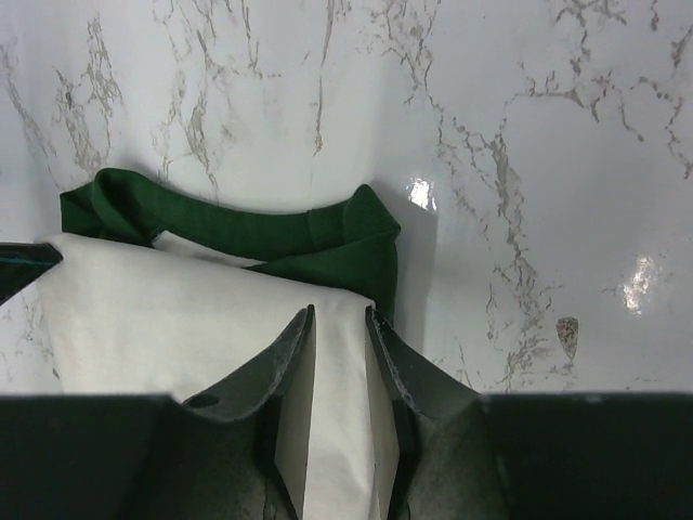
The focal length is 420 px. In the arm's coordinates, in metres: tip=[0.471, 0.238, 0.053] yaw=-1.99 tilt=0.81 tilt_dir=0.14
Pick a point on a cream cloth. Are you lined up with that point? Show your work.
Cream cloth: at (143, 320)
Spot straight below the gripper: (360, 307)
Offset right in the picture ≈ -0.126 m
Offset up in the picture ≈ -0.024 m
Picture right, in the arm's axes = (cos(yaw), sin(yaw)) = (cos(-1.99), sin(-1.99)) = (-0.407, -0.913)
Picture up, in the arm's axes = (-sin(yaw), cos(yaw)) = (0.913, -0.407)
Move = offset right · picture right + offset up · picture up = -0.126 · (-0.407, -0.913) + (-0.024) · (0.913, -0.407) = (0.029, 0.125) m
Goal = tip + move = (0.471, 0.238) + (0.029, 0.125) = (0.500, 0.363) m
Length of the move = √(0.029² + 0.125²) = 0.128 m
Lined up (within 0.02 m)? 0.128 ≥ 0.02, so no
